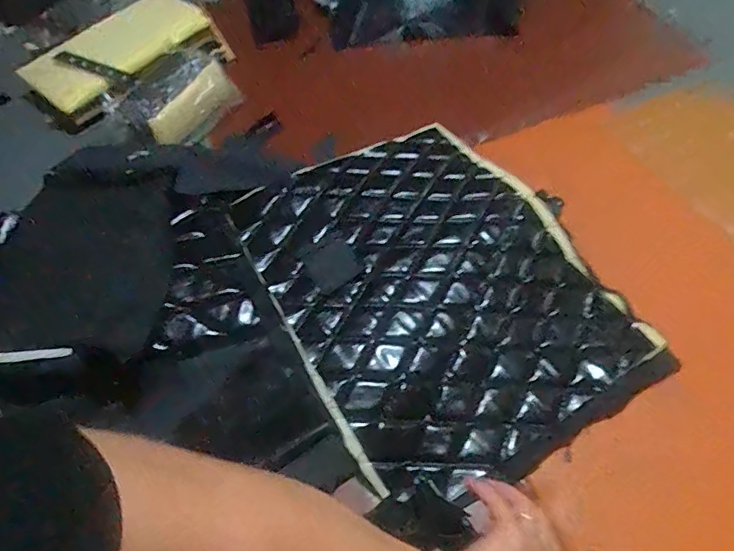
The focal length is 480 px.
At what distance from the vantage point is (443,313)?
651mm

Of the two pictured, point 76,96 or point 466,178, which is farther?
point 76,96

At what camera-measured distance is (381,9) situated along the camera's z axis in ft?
4.003

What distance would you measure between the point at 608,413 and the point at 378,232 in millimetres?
389

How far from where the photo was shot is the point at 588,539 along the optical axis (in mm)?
540

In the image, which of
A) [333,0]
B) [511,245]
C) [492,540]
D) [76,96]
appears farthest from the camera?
[333,0]

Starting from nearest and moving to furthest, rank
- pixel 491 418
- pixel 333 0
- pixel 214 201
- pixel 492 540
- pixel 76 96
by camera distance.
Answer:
pixel 492 540
pixel 491 418
pixel 214 201
pixel 76 96
pixel 333 0

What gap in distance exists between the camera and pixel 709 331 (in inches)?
26.23

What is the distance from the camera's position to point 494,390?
0.609 meters

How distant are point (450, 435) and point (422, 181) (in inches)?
15.54

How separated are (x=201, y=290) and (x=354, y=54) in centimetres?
64.7

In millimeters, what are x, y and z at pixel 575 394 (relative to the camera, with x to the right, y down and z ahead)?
(263, 150, 606)

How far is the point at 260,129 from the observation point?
887 mm

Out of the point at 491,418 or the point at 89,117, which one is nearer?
the point at 491,418

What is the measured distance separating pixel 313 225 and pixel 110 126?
47.0 cm

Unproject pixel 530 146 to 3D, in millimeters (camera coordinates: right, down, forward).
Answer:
(284, -224, 840)

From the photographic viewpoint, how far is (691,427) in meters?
0.596

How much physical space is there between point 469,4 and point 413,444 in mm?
969

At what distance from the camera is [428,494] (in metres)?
0.528

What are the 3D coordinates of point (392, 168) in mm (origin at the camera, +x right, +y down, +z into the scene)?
(43, -178, 804)

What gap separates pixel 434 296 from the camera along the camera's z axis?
662 millimetres

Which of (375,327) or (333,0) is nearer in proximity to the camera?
(375,327)

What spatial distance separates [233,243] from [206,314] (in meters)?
0.123
